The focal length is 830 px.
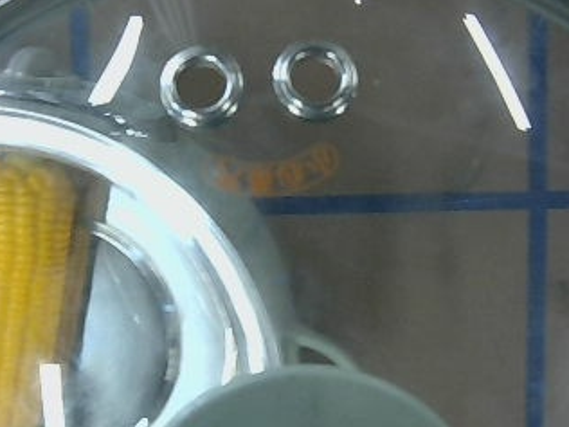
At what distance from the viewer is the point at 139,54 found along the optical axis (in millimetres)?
211

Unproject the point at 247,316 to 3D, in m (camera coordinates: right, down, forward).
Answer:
(-0.014, 0.037, 0.303)

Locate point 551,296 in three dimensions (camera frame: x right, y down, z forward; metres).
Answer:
(0.142, 0.044, 0.448)

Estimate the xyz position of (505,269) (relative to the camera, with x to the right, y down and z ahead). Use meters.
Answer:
(0.117, 0.030, 0.449)

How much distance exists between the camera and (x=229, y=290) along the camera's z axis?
0.976 feet

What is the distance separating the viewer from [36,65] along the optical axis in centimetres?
19.0

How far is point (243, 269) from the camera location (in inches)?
11.64

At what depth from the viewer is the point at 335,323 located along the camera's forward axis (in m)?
0.46

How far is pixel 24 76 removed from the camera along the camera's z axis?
19.8 centimetres

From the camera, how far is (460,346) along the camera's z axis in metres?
0.45

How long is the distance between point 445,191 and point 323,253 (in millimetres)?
72

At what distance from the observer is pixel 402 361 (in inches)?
17.93

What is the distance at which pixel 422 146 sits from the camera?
429 millimetres
